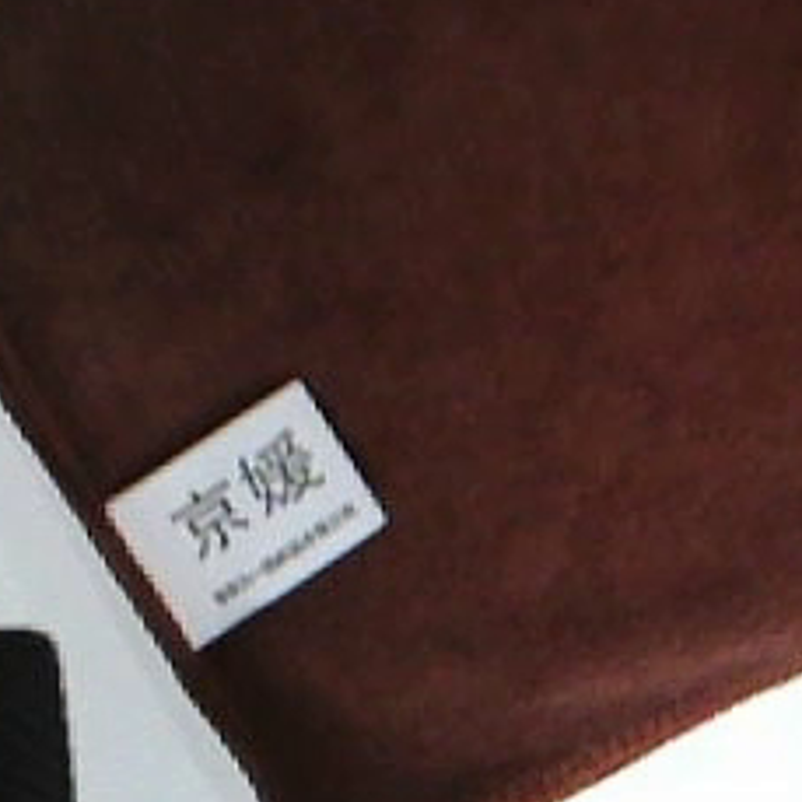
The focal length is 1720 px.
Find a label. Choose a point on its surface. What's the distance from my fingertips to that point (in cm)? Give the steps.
Where the fingertips would meet: pixel (612, 749), depth ≈ 12.1 cm
Label: pixel (243, 516), depth ≈ 27.0 cm
Ahead = object depth - fingertip depth = 27.0 - 12.1 = 14.9 cm
Right of the fingertips ≈ -5.8 cm
Down from the fingertips ≈ 0.3 cm
Distance = sqrt(ahead^2 + right^2 + down^2) = sqrt(14.9^2 + (-5.8)^2 + 0.3^2) = 16.0 cm
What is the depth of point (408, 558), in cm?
27.7
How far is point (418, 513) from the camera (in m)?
0.275
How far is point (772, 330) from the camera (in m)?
0.278
